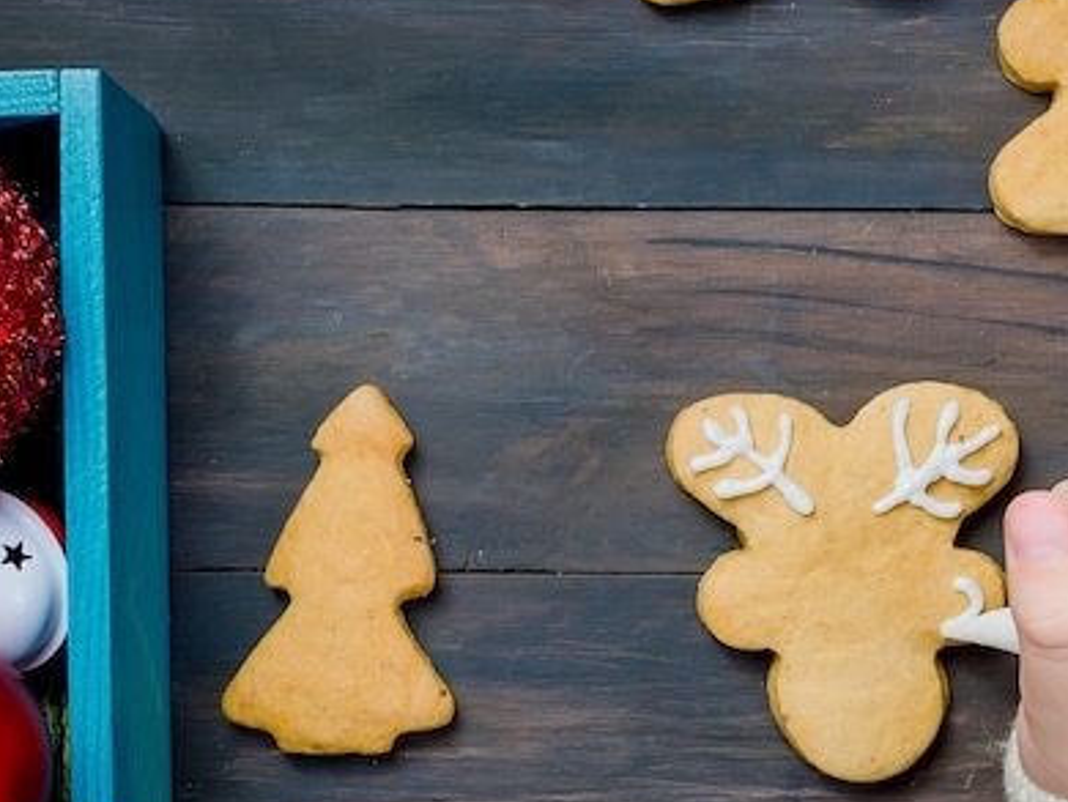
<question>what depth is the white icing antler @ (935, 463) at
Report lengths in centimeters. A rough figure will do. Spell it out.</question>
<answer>fifty-nine centimetres</answer>
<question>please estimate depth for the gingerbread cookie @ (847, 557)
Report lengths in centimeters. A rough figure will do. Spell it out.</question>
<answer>fifty-nine centimetres</answer>
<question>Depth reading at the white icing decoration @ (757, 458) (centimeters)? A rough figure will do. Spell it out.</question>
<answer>fifty-nine centimetres</answer>
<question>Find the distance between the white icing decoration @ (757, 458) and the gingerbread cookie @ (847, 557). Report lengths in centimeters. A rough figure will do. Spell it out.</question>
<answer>three centimetres</answer>
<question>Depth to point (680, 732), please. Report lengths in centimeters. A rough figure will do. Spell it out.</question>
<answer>sixty centimetres</answer>
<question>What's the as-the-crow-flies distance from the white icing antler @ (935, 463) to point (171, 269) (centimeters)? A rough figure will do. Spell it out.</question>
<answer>eighteen centimetres</answer>
